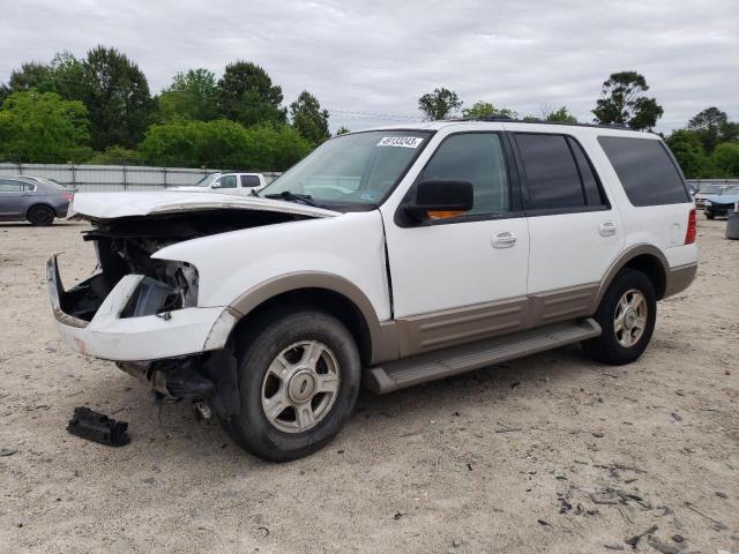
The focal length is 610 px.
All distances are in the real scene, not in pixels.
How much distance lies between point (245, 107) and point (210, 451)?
66937mm

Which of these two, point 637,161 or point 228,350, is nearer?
point 228,350

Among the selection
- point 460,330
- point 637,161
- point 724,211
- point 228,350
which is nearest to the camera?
point 228,350

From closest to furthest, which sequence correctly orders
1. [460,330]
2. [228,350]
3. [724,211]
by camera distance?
[228,350] → [460,330] → [724,211]

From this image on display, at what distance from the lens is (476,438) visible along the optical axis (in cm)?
368

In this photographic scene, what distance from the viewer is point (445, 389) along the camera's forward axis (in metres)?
4.50

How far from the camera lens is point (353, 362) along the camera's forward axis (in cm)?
346

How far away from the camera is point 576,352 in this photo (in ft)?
18.0

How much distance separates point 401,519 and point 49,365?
3.53 metres

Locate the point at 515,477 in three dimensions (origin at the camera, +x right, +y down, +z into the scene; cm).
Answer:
(77, 106, 321)

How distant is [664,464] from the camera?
133 inches

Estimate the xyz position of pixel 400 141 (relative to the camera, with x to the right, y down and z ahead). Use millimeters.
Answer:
(204, -904, 4035)

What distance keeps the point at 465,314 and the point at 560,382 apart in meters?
1.32

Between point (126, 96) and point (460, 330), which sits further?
point (126, 96)

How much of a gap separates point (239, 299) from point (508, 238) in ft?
6.37

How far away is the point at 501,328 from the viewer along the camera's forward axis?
13.6 feet

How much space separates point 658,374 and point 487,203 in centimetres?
219

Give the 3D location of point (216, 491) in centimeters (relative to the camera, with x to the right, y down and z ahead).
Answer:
(-78, 109, 307)

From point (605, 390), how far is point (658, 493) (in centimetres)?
151

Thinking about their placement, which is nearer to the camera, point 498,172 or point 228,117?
point 498,172

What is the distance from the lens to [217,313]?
9.69 ft

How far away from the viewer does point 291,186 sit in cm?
435

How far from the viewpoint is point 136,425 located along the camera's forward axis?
3.84 meters
